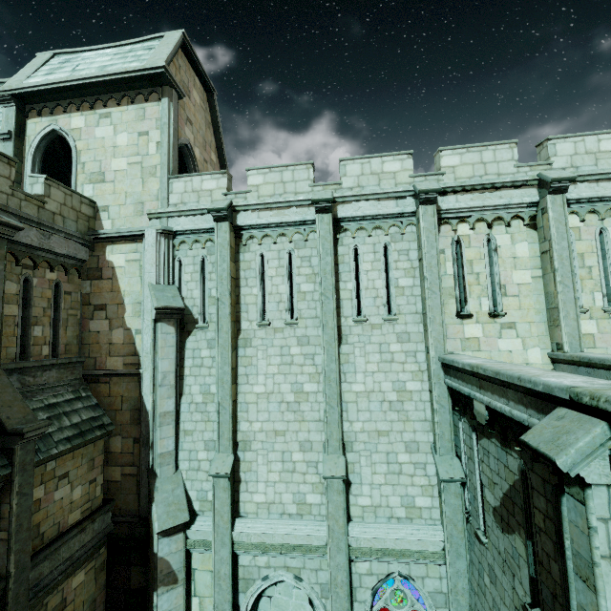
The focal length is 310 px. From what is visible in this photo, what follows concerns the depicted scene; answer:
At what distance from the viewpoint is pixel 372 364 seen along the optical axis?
9.68m

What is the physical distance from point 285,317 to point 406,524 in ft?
23.1

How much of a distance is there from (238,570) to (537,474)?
887 cm

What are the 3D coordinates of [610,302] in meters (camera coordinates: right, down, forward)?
(9.16, -0.10, 9.17)

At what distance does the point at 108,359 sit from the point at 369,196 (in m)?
10.5

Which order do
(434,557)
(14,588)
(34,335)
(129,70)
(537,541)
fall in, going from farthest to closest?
(129,70) > (34,335) > (434,557) > (14,588) > (537,541)

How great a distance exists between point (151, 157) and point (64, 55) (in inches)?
282

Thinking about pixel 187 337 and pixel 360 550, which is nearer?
pixel 360 550

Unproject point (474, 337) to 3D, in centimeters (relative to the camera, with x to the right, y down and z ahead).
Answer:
(524, 99, 945)

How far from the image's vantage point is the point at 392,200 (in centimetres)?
991

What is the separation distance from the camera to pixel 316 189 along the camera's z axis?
1027cm

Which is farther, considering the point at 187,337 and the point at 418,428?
the point at 187,337

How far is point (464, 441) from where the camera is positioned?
823cm

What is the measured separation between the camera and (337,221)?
33.5ft

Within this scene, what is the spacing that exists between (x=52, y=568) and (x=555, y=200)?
17.2 meters

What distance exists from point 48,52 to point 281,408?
57.9 ft

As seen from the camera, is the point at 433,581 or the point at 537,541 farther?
the point at 433,581

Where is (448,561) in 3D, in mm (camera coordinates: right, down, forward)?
(3836, 6889, 8211)

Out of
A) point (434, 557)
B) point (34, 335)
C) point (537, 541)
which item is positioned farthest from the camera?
point (34, 335)

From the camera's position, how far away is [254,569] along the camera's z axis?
918cm

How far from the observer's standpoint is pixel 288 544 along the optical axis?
8.88m

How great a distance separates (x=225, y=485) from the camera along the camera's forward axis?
360 inches

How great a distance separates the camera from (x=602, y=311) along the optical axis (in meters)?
9.09
